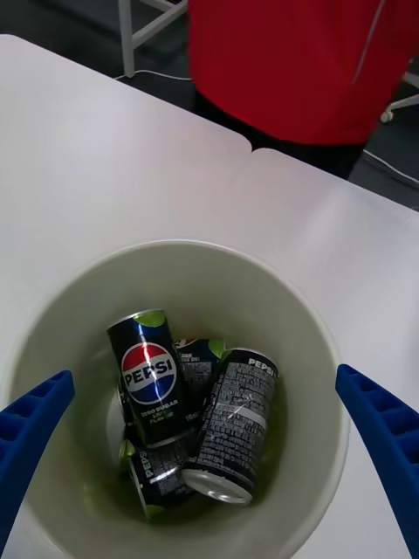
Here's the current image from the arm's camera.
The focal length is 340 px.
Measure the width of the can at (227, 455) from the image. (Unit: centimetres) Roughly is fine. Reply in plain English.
The estimated width of the can at (227, 455) is 5 cm.

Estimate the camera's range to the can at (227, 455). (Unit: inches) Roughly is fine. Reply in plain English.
Seen from the camera, the can at (227, 455) lies at a depth of 9 in.

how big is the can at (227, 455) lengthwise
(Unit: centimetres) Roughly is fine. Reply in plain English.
Physically, the can at (227, 455) is about 11 cm in length.

